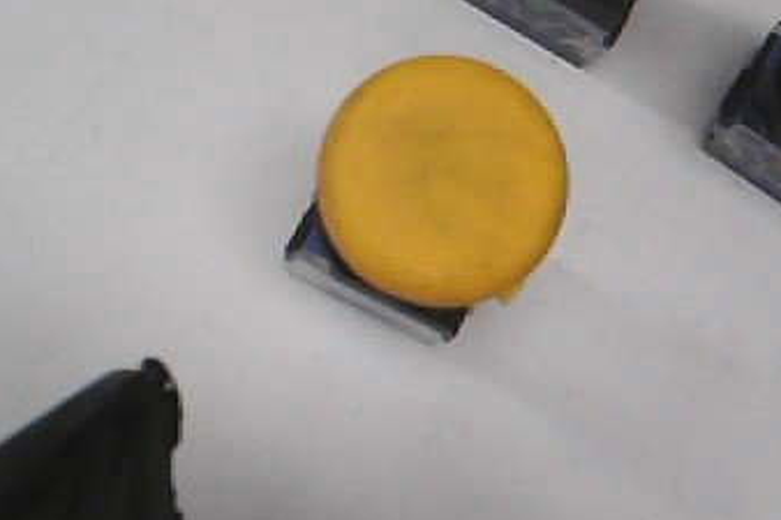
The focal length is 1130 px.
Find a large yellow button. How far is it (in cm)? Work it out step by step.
Location: (442, 183)
Endpoints: (443, 56), (443, 306)
Size in pixels = 306 - 56 = 250 px
Actual size ≈ 3.8 cm
Distance = focal length * actual size / size in pixels = 1130 * 3.8 / 250 = 17.2 cm
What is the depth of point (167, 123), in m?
0.23
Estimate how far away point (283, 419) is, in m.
0.23
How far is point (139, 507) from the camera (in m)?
0.10
